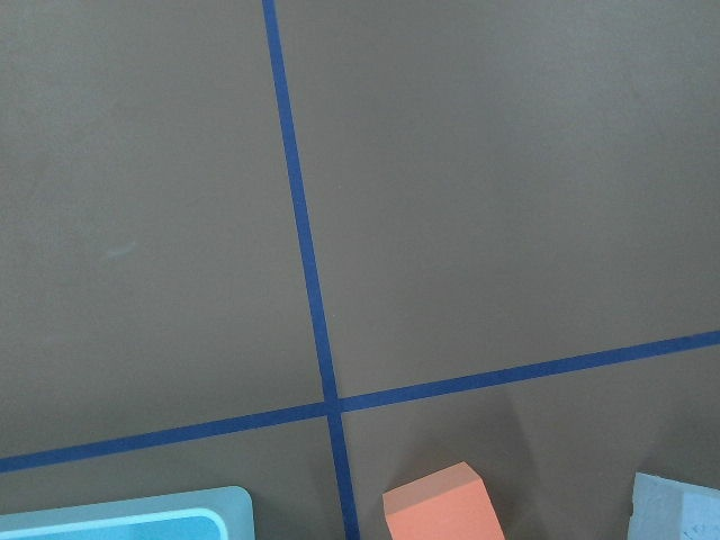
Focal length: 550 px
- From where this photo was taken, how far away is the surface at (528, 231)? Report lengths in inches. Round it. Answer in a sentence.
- The distance from the camera to the surface at (528, 231) is 16 in.
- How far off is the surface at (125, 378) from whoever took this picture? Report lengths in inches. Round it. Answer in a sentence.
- Relative to the camera, the surface at (125, 378) sits at a depth of 15 in.
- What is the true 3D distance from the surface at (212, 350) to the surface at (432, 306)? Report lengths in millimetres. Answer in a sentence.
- The estimated distance from the surface at (432, 306) to the surface at (212, 350) is 160 mm.
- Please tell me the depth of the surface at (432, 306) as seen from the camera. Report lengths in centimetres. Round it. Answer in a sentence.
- From where the picture was taken, the surface at (432, 306) is about 40 cm away.
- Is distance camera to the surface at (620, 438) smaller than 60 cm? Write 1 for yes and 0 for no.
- 1
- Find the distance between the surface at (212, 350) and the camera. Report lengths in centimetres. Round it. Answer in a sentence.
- Along the camera's viewing axis, the surface at (212, 350) is 39 cm out.
